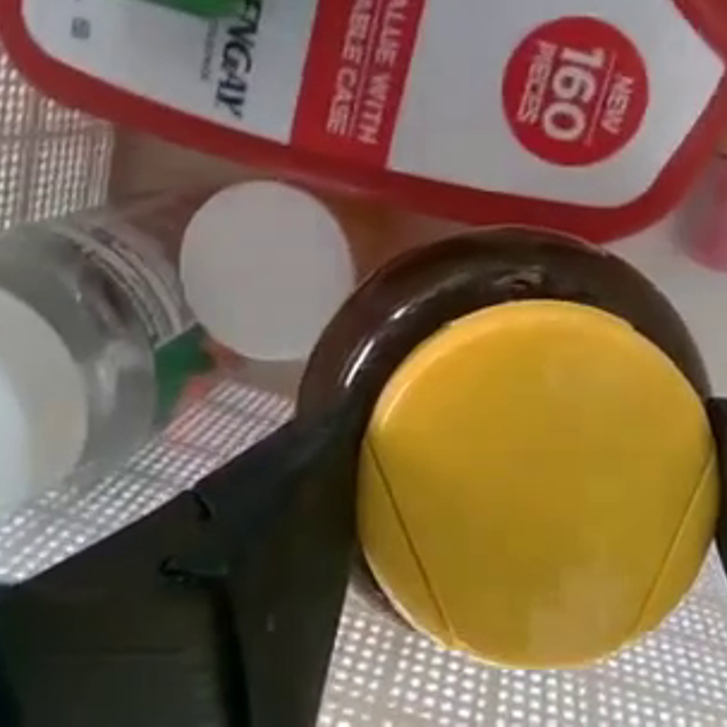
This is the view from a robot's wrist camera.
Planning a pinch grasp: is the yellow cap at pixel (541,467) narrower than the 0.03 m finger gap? No
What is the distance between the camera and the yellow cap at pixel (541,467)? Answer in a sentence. Relative to the camera, the yellow cap at pixel (541,467) sits at a depth of 0.092 m.
